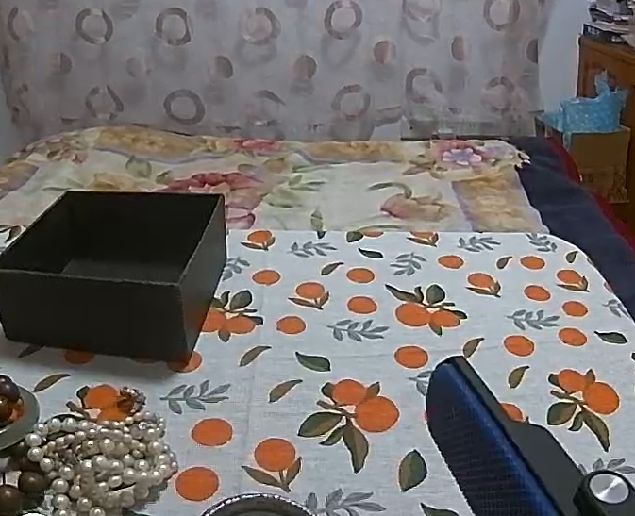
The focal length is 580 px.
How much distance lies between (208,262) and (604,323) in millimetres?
280

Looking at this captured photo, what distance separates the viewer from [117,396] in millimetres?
311

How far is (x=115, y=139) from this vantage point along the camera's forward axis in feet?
4.819

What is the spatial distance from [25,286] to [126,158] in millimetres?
1163

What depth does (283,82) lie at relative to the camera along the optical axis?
2153 millimetres

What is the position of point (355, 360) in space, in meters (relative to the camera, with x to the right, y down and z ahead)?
(0.024, 0.062, 0.348)

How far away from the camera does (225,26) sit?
204.3 cm

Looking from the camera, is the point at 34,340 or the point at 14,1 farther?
the point at 14,1

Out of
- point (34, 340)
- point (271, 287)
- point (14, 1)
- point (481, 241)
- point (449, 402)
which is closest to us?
point (449, 402)

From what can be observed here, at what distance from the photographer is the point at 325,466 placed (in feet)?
0.904

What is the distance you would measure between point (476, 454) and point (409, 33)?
2176 millimetres

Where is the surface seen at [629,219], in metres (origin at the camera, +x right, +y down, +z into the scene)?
(1.080, -0.102, 1.783)

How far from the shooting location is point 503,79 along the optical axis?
2115 mm

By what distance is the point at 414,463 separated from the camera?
0.278 m

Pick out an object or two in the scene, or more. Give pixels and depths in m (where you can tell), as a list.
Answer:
- orange-print cloth (384, 322): 0.383 m
- pearl necklace (106, 463)
- open black box (112, 284): 0.313 m

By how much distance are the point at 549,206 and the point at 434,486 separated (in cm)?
105.8

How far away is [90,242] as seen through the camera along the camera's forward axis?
0.433m

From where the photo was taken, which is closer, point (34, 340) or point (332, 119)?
point (34, 340)
